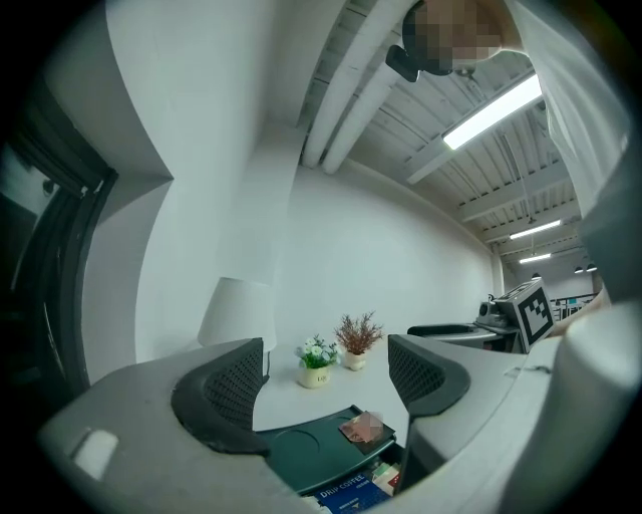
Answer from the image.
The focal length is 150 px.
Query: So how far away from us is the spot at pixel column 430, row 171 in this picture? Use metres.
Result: 1.5 m.
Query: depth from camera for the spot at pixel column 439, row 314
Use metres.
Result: 1.7 m.
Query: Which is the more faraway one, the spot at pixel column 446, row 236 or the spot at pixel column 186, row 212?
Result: The spot at pixel column 446, row 236.
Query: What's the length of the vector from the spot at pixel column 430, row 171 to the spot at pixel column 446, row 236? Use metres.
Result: 1.2 m.
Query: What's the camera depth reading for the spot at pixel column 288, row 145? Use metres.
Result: 1.1 m.
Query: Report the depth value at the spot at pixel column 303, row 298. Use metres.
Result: 1.2 m.
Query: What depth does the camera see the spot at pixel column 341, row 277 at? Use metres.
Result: 1.3 m.
